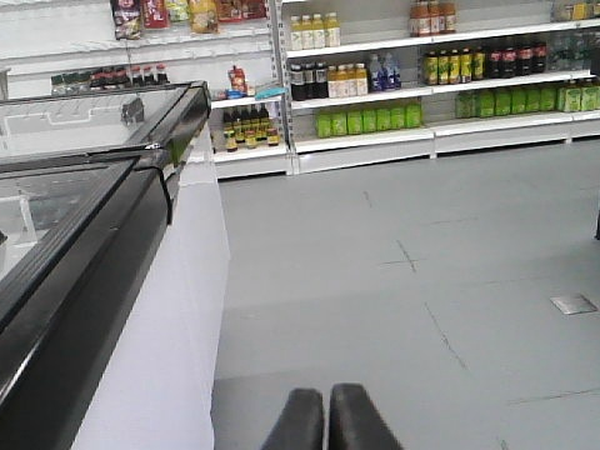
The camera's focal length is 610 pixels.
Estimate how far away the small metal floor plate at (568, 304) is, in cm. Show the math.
Physical size ≈ 12.2 cm
Endpoints: (556, 306), (592, 302)
Size in the image = √((592 - 556)² + (306 - 302)²) = 36 px
Depth = focal length · physical size / size in the image = 610 · 12.2 / 36 = 206.7 cm
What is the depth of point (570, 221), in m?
2.756
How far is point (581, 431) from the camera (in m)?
1.499
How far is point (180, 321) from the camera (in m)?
0.929
